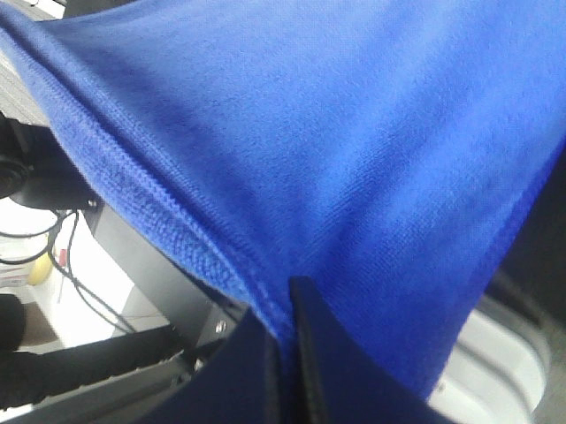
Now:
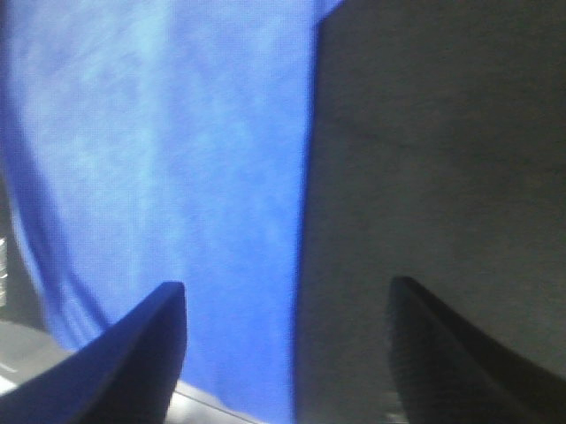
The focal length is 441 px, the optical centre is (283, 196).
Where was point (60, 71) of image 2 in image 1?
out of view
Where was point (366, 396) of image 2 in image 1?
out of view
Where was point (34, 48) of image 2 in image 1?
out of view
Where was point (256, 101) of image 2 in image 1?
out of view
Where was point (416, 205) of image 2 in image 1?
out of view
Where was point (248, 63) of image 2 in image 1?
out of view
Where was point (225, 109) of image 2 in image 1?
out of view
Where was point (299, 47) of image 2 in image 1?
out of view
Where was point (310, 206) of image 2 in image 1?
out of view
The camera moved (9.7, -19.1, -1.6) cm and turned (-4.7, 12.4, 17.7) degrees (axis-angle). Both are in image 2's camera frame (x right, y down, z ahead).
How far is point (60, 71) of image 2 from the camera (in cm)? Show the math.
Match in image 1: out of view, so can't triangulate
Depth by eye ≈ 36.2 cm
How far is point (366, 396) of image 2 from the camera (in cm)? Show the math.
Match in image 1: out of view, so can't triangulate
Depth by eye ≈ 33.5 cm
